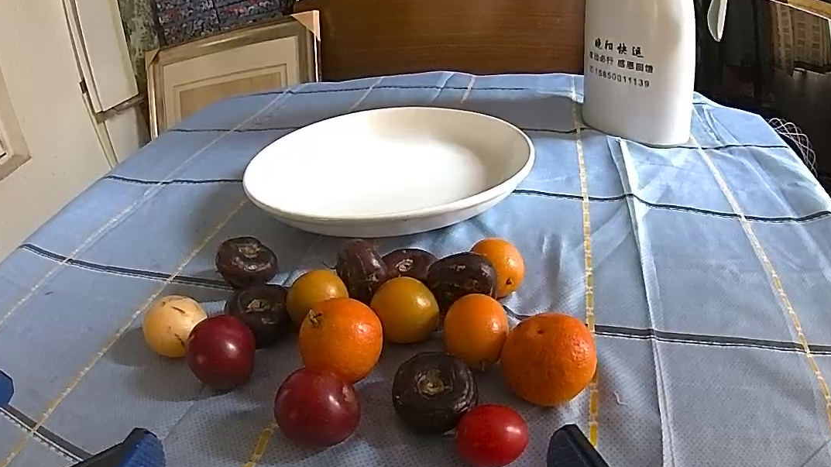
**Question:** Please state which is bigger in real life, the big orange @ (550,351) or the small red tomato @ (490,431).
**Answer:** big orange

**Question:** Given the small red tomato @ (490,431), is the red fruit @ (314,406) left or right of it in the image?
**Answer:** left

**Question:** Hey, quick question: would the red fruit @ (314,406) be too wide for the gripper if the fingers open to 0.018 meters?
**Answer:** Yep

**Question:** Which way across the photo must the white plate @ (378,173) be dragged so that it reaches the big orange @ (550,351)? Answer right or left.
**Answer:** right

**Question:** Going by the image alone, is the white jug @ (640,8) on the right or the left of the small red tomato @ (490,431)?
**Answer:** right

